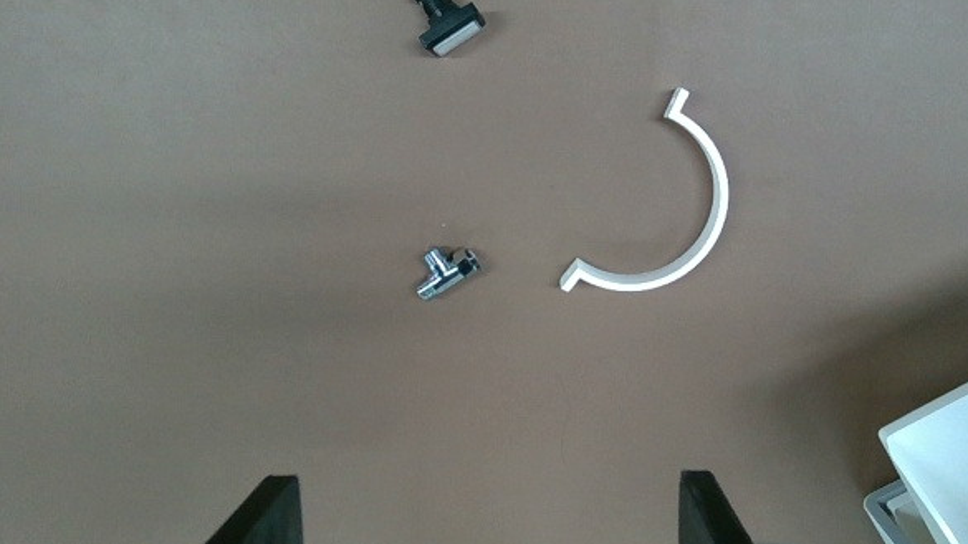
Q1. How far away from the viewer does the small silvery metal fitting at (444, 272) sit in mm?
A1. 557 mm

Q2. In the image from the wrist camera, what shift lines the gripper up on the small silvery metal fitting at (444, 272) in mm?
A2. 69 mm to the left, then 4 mm up

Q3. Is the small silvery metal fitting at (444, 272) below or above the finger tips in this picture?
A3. above

